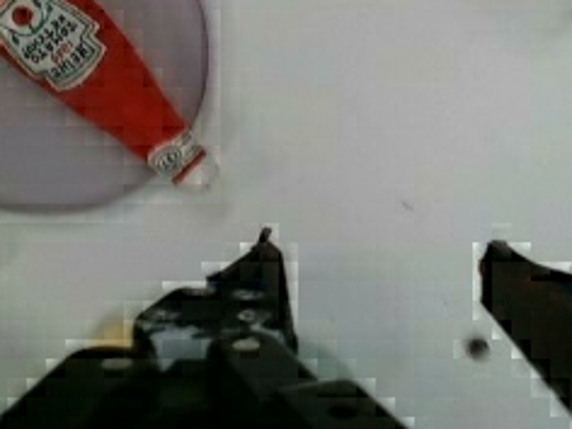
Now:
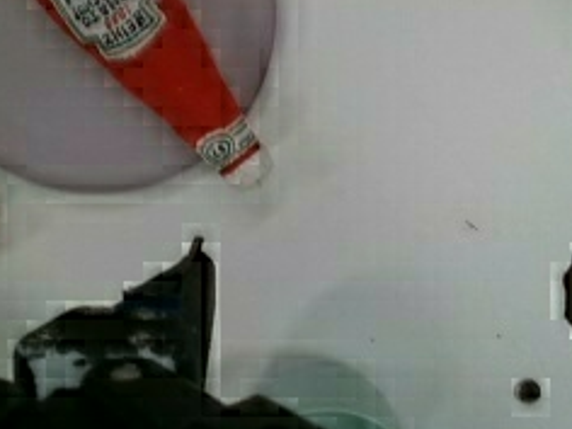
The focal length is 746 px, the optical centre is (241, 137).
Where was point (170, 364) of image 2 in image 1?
on the gripper
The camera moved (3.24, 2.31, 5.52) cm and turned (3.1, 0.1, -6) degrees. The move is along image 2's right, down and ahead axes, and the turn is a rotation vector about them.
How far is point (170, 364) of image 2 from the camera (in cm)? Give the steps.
Match in image 1: it moves with the camera, so can't triangulate
Estimated depth ≈ 10.9 cm
